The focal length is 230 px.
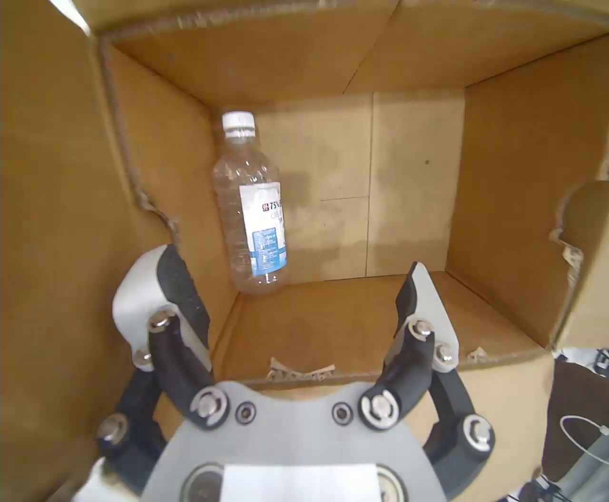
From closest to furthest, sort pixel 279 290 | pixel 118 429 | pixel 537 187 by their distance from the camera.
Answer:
pixel 118 429 → pixel 537 187 → pixel 279 290

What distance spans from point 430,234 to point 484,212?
0.216ft

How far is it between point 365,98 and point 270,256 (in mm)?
199

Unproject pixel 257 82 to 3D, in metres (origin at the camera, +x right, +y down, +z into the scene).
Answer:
(-0.032, -0.141, 0.183)

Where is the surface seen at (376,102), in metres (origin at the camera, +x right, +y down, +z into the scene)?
(0.087, -0.164, 0.242)

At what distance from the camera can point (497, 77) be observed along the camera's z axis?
196 mm

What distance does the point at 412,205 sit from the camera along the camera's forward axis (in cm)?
28.2

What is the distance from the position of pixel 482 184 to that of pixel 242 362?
304 millimetres

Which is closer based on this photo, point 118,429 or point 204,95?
point 118,429

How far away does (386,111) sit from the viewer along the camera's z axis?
24.5 cm

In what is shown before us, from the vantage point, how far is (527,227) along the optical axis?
0.629ft

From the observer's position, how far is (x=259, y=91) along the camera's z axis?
0.203 metres

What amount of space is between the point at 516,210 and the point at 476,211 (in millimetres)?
47

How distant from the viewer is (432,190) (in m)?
0.276

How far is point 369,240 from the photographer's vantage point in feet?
0.975

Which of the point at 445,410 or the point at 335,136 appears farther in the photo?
the point at 335,136

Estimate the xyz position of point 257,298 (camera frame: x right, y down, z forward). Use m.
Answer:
(-0.047, 0.056, 0.279)

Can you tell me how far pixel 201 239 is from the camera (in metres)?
0.197

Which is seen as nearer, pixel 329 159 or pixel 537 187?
pixel 537 187

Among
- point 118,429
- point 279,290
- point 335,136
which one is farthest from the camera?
point 279,290

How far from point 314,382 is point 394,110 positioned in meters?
0.284

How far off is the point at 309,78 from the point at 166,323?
20.9 centimetres

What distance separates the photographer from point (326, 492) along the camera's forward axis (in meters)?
0.044
